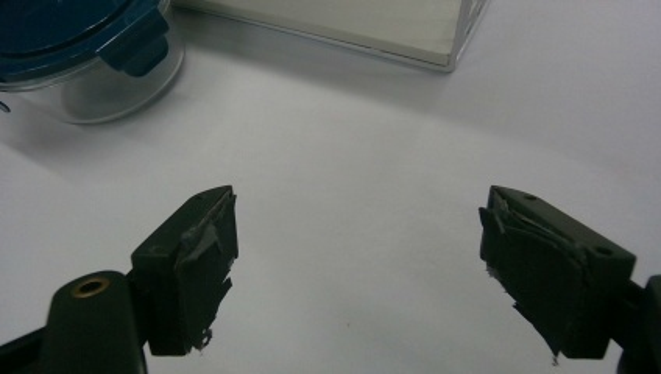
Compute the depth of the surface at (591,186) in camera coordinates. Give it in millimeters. 187
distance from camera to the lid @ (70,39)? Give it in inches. 8.2
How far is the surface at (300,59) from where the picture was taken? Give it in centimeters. 27.4
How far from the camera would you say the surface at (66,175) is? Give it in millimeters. 245
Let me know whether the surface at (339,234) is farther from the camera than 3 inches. Yes.
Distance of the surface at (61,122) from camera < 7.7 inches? No.
